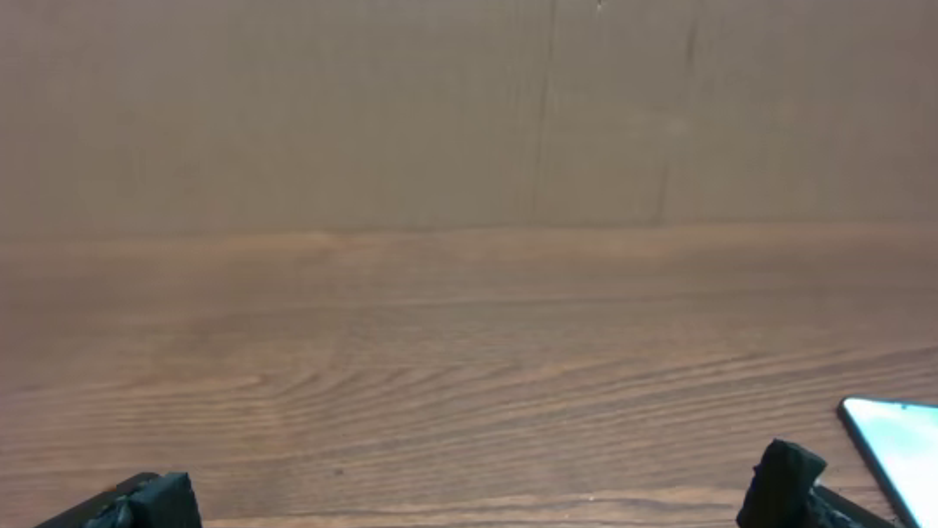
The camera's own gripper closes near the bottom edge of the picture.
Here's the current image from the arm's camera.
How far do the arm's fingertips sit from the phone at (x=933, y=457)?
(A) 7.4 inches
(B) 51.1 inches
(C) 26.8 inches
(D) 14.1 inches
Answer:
D
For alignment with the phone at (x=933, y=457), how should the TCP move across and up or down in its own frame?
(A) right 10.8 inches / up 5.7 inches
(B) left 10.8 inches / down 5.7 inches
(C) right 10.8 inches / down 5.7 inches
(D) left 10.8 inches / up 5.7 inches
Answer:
C
